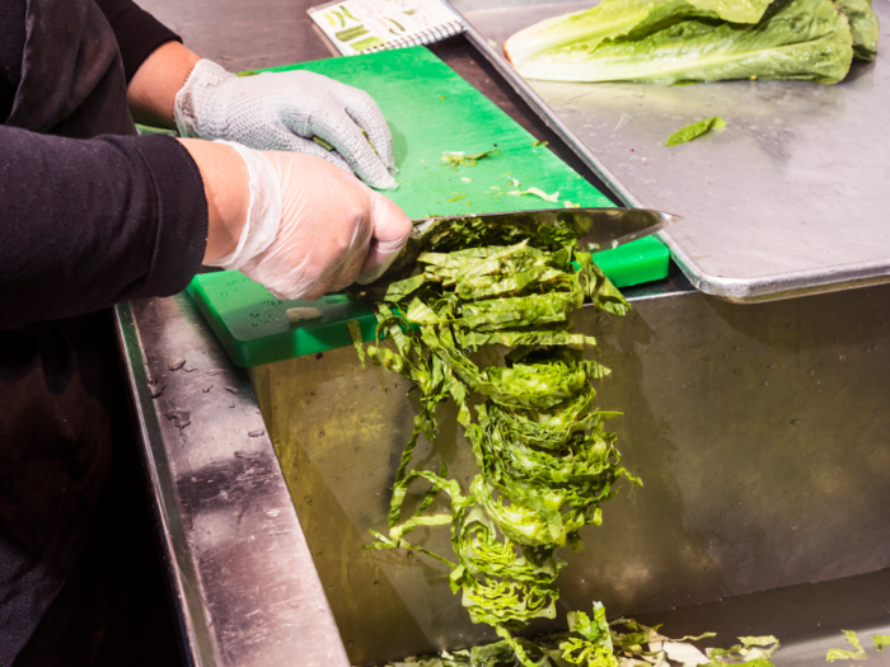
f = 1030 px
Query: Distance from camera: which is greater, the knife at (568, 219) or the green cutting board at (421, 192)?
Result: The green cutting board
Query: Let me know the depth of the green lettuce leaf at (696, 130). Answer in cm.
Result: 96.4 centimeters
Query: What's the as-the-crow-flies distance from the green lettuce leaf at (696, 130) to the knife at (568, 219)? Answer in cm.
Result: 26.9 centimeters
